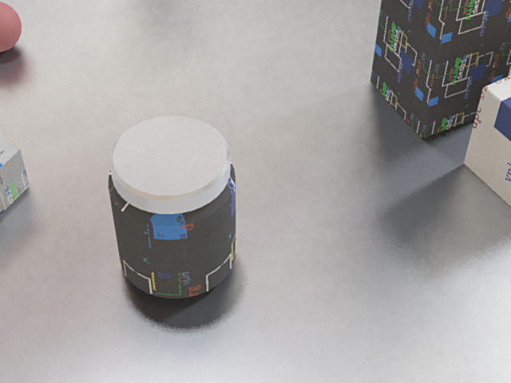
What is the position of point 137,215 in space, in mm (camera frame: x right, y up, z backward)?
(-67, -14, -505)

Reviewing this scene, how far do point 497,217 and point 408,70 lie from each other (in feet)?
0.408

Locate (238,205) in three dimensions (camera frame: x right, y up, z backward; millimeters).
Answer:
(-12, -10, -614)

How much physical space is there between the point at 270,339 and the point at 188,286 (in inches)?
2.32

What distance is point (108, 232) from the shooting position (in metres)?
0.596

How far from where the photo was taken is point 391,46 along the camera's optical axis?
2.154ft

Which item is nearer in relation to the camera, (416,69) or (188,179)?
(188,179)

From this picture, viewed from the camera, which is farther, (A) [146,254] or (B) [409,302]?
(B) [409,302]

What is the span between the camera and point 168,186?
1.626ft

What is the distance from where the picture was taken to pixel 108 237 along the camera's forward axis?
0.593 meters

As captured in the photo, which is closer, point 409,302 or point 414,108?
point 409,302

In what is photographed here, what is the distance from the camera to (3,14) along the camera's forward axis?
70.0cm

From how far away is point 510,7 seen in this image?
0.605 metres

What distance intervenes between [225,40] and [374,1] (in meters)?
0.140

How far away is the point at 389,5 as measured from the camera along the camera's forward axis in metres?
0.641

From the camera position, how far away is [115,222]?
53.3cm

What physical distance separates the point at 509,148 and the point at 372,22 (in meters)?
0.213

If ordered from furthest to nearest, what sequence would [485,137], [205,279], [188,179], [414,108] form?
1. [414,108]
2. [485,137]
3. [205,279]
4. [188,179]

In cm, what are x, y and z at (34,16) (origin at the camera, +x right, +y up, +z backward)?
(-18.8, 14.9, -75.9)

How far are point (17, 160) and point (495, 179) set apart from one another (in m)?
0.327

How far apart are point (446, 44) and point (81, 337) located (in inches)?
12.04

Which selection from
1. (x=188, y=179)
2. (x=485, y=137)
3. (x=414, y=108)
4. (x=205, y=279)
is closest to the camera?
(x=188, y=179)

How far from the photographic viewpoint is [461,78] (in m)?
0.634
